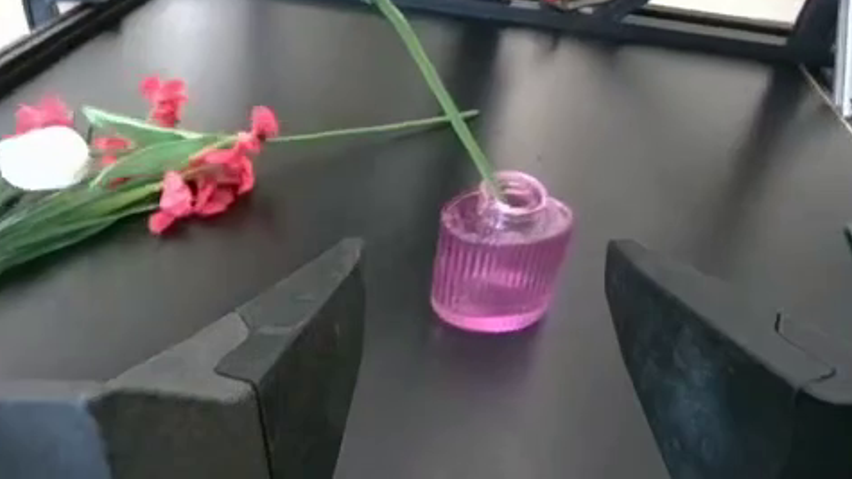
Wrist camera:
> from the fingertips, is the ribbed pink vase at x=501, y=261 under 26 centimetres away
Yes.
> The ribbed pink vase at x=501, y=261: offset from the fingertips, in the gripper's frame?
2.0 centimetres right; 8.6 centimetres down; 15.1 centimetres forward.
